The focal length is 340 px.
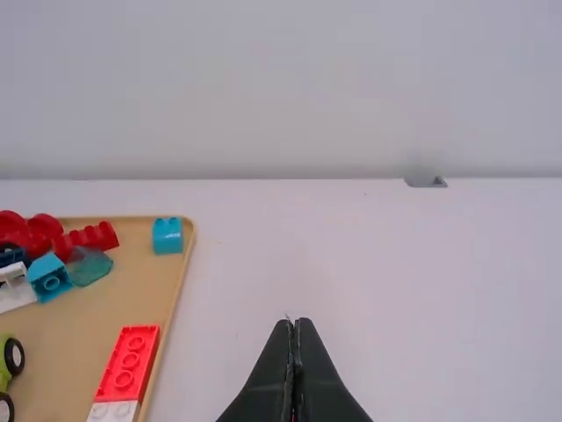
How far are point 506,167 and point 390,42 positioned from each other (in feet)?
1.04

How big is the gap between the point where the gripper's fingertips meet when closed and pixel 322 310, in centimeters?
24.9

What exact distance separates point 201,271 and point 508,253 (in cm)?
36.2

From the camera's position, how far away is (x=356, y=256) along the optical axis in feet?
1.32

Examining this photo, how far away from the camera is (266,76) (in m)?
0.51

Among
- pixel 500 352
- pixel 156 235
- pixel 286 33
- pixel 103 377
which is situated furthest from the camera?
pixel 286 33

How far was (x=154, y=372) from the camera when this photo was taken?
0.27 m

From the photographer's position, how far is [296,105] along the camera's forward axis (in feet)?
1.75

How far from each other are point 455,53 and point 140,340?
54.7 centimetres

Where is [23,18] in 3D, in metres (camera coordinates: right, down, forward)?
(-0.356, -0.263, 0.458)

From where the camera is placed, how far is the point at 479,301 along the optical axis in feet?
1.14

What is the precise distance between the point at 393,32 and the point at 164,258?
1.421 feet

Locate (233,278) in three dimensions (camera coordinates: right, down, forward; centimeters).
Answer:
(-5.9, 6.9, 36.8)

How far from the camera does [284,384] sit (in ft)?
0.20

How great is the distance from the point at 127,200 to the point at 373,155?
1.304 ft

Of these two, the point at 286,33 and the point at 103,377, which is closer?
the point at 103,377

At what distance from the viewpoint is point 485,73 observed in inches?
20.38

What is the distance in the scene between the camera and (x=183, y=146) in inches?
22.19

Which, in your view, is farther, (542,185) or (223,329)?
(542,185)

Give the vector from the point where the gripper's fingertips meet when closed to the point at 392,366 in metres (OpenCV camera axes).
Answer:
(0.086, 0.093, 0.191)

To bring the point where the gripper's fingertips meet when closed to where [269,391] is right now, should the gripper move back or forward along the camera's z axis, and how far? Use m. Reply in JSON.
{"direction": "back", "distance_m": 0.037}

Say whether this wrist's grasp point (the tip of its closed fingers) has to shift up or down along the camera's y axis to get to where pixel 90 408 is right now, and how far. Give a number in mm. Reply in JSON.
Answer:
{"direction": "down", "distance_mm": 109}

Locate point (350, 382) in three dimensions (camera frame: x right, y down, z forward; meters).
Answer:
(0.050, 0.135, 0.273)

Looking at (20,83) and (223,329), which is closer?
(223,329)

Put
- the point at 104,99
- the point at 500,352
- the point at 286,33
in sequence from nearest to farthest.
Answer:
the point at 500,352 → the point at 286,33 → the point at 104,99

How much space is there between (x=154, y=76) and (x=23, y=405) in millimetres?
427

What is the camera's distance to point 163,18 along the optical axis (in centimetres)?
46.3
